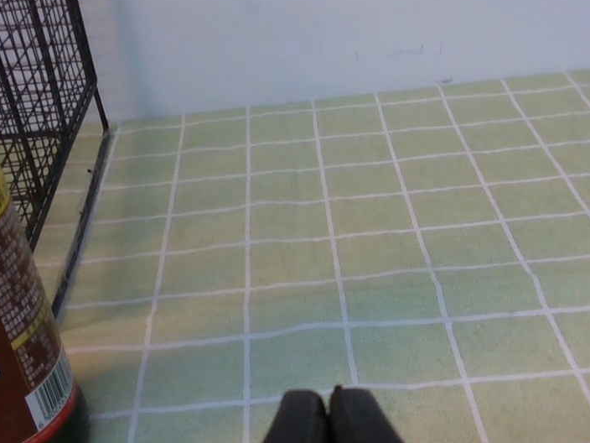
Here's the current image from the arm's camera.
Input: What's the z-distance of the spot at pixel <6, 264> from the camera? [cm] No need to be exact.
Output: Roughly 26 cm.
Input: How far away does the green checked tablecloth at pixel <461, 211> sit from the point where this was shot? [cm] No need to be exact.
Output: Roughly 44 cm.
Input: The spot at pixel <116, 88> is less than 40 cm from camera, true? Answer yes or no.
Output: No.
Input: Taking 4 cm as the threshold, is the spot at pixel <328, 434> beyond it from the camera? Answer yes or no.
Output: Yes.
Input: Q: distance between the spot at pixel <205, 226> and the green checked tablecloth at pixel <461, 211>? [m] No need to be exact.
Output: Roughly 0.15 m.
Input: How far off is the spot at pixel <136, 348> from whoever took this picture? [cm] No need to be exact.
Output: Roughly 37 cm.
